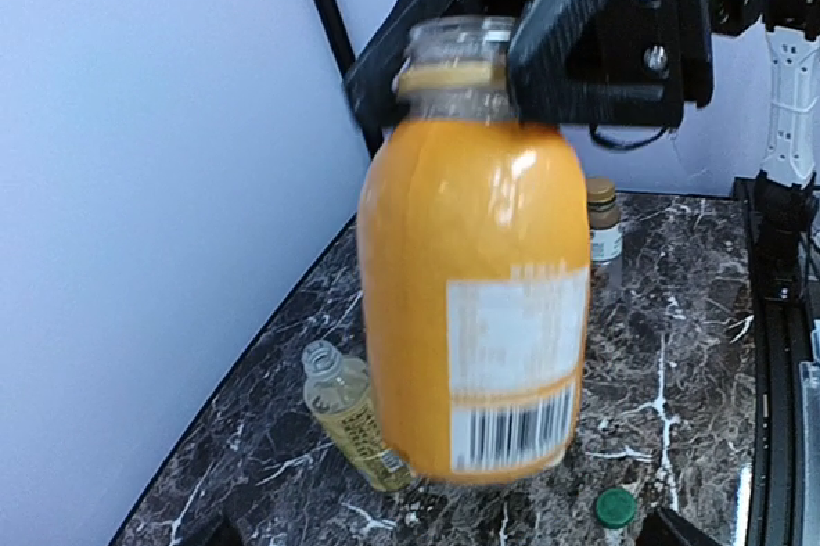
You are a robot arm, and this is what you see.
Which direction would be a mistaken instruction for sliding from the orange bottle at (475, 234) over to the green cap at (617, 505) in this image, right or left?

left

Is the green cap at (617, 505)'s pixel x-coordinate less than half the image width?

no

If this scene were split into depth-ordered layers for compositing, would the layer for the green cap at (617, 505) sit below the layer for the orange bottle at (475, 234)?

yes

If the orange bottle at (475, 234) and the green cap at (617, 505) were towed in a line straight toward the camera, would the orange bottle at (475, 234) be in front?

yes

